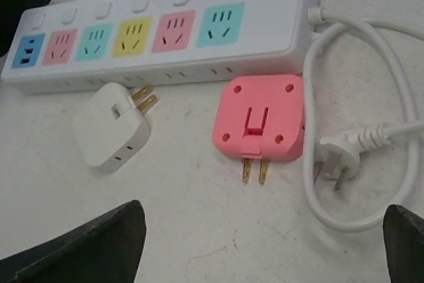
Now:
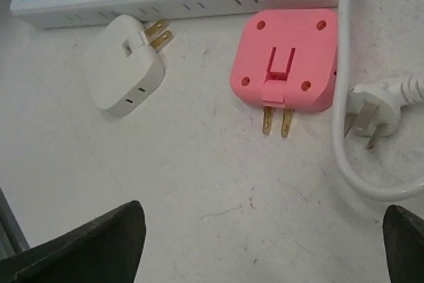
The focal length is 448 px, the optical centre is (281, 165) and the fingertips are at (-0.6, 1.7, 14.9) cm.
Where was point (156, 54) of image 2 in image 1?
[142, 116]
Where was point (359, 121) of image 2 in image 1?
[326, 167]
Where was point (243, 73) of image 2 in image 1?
[223, 130]
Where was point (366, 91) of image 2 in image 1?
[330, 143]
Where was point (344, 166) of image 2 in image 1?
[316, 205]
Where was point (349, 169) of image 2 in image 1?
[320, 208]
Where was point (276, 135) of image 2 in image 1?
[254, 182]
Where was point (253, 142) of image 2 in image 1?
[234, 189]
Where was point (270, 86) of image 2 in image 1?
[248, 140]
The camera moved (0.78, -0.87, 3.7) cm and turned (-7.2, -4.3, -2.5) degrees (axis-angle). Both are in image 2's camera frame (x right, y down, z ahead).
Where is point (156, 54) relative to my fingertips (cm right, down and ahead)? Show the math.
In image 1: (142, 116)
Lens distortion: small
Without the rotation = (142, 116) rotated by (7.2, 4.3, 2.5) degrees = (179, 54)
Shift in x = 179 − 156 = 23 px
Pixels from centre = 179 − 281 = -102 px
Depth = (focal length × move right − pixels from centre × move ahead) / shift = (448 × 0.78 − (-102) × 3.7) / 23 = (349.44 − (-377.4)) / 23 = 726.84 / 23 = 31.6 cm
Right of the camera = (x − centre x) × depth / focal length = (156 − 281) × 31.6 / 448 = -8.8 cm
Down from the camera = (y − centre y) × depth / focal length = (54 − 165) × 31.6 / 448 = -7.8 cm
From the fingertips = (right, down, depth) − fingertips = (-8.8, -7.8, 31.6) − (-0.6, 1.7, 14.9) = (-8.2, -9.5, 16.7) cm
If I closed now, would that point be between the fingertips? no
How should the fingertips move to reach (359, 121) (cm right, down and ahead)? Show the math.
In image 1: (326, 167)
Lens distortion: small
Without the rotation = (326, 167) rotated by (7.2, 4.3, 2.5) degrees = (362, 113)
Shift in y = 113 − 121 = -8 px, too small to triangulate
Estimated depth ≈ 23.2 cm
Right of the camera = (x − centre x) × depth / focal length = (359 − 281) × 23.2 / 448 = 4.0 cm
Down from the camera = (y − centre y) × depth / focal length = (121 − 165) × 23.2 / 448 = -2.3 cm
From the fingertips = (right, down, depth) − fingertips = (4.0, -2.3, 23.2) − (-0.6, 1.7, 14.9) = (4.6, -4.0, 8.3) cm
If I closed now, would that point be between the fingertips? no
